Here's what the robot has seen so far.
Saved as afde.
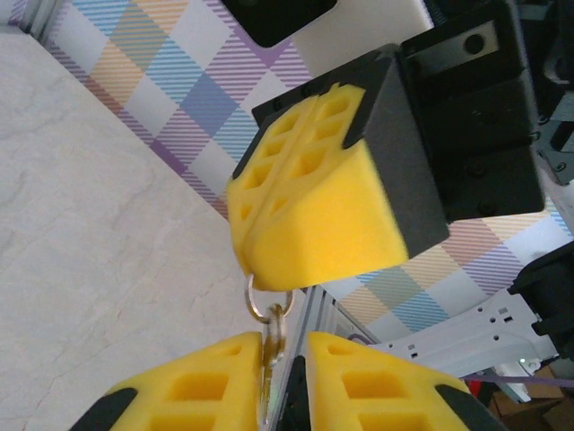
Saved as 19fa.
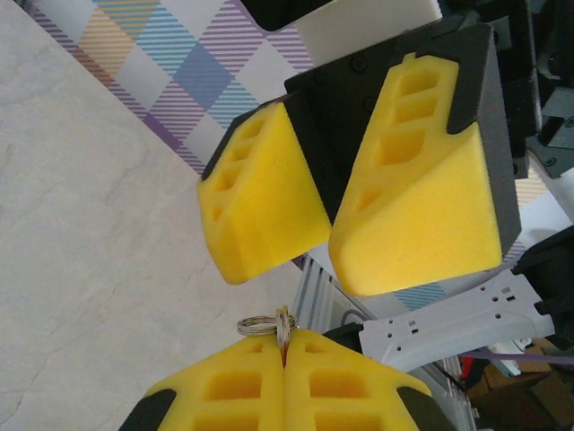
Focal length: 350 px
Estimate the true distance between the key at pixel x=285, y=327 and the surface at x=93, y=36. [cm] 76.6 cm
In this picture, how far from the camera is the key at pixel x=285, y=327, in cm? 8.4 cm
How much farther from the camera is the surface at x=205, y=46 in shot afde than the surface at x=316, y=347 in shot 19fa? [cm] 54.8 cm
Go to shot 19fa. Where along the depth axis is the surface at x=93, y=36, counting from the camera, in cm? 65.6 cm
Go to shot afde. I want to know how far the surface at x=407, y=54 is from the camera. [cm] 12.0 cm
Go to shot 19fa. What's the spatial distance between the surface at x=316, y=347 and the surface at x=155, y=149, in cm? 60.7 cm
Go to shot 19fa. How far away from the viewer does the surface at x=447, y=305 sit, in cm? 40.6 cm
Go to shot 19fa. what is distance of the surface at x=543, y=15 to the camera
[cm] 16.9 cm
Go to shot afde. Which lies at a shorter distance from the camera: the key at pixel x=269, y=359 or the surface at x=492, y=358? the key at pixel x=269, y=359
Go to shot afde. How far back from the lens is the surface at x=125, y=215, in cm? 52.3 cm
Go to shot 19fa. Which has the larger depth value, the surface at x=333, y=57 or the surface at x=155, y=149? the surface at x=155, y=149
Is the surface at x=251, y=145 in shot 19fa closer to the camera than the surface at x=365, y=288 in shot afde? yes
